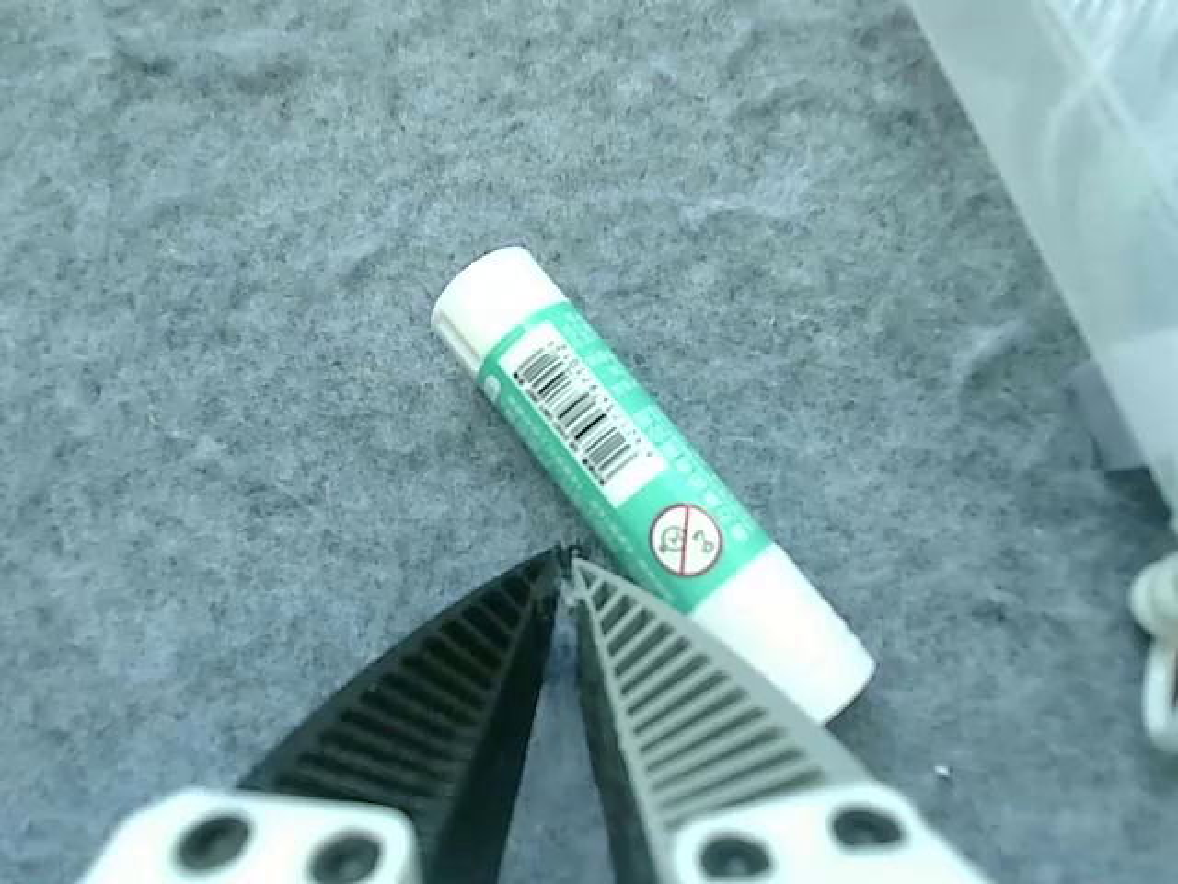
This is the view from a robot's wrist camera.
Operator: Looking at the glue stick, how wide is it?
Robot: ~1.9 cm.
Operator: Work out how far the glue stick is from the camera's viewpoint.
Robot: ~11.8 cm.
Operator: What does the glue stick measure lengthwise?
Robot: ~8.4 cm.
